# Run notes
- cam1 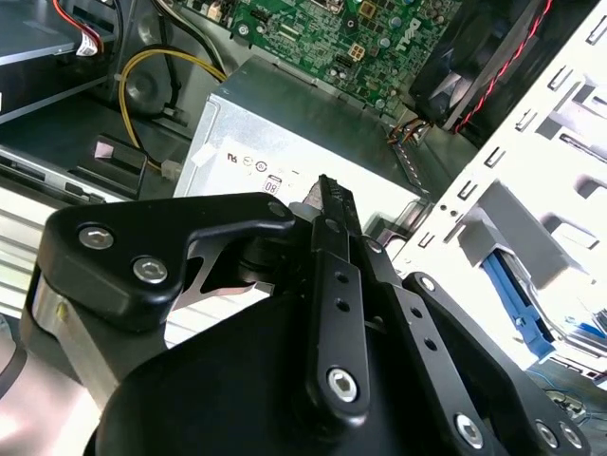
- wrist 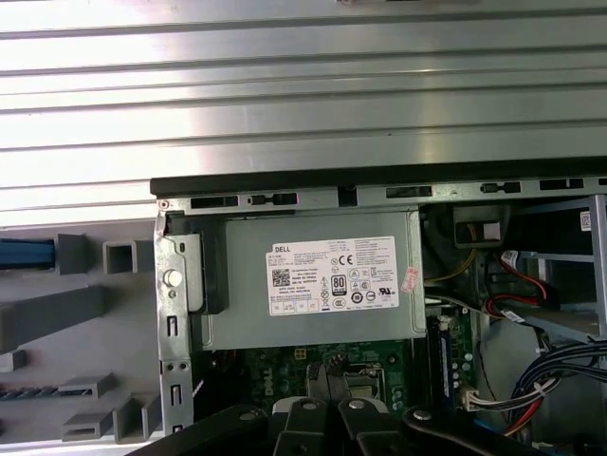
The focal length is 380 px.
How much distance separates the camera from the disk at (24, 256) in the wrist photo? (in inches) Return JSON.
{"value_in": 11.6}
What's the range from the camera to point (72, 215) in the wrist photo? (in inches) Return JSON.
{"value_in": 14.8}
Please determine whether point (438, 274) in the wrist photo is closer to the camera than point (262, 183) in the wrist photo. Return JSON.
{"value": false}
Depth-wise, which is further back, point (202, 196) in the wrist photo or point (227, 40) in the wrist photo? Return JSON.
{"value": "point (227, 40) in the wrist photo"}
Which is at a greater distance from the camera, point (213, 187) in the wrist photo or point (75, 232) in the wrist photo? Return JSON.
{"value": "point (75, 232) in the wrist photo"}
